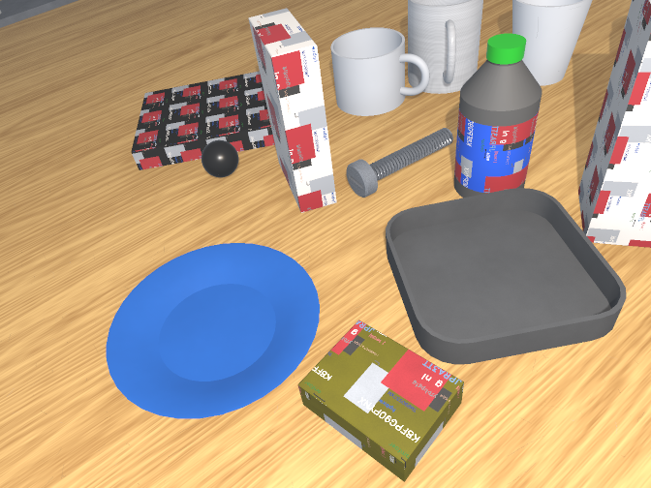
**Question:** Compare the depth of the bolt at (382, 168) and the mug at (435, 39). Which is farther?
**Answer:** mug

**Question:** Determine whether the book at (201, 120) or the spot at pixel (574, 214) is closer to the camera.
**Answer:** spot at pixel (574, 214)

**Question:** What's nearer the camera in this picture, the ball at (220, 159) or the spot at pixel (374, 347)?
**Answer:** spot at pixel (374, 347)

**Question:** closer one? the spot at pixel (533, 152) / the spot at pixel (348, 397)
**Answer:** spot at pixel (348, 397)

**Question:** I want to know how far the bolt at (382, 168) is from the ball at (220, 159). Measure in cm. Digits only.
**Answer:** 18.0

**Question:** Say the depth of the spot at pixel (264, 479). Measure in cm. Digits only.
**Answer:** 34.5

